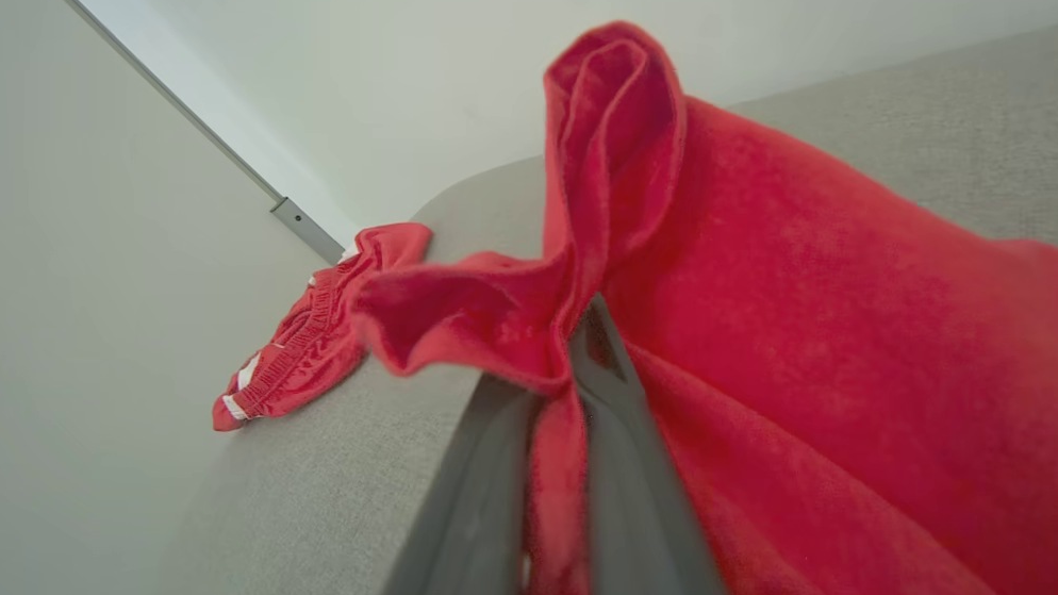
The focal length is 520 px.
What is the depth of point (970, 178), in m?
0.19
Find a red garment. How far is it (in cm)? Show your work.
Position in the image: (314, 351)
Edges: (259, 415), (412, 224)
Span in pixels = sqrt((412 - 259)^2 + (415 - 224)^2) = 245 px
Actual span: about 20.6 cm
Depth = focal length * actual span / span in pixels = 520 * 20.6 / 245 = 43.7 cm
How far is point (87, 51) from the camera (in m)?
0.83
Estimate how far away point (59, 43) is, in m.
0.80
